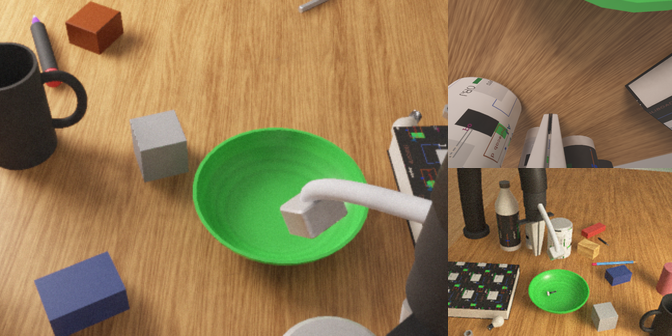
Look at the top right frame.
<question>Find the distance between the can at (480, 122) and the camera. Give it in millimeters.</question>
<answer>Around 71 mm</answer>
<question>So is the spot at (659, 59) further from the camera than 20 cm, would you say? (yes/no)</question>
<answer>No</answer>
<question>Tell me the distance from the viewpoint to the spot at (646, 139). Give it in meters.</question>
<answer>Around 0.186 m</answer>
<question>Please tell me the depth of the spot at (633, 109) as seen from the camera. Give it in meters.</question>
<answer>Around 0.132 m</answer>
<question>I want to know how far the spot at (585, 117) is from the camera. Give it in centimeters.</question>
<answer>Around 14.3 cm</answer>
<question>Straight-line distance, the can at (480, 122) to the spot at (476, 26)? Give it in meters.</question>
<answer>Around 0.068 m</answer>
